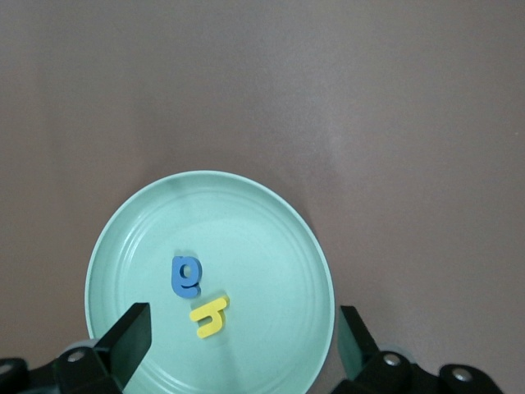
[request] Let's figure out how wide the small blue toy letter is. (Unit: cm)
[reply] 2.5
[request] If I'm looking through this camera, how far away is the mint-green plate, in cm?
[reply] 25.8
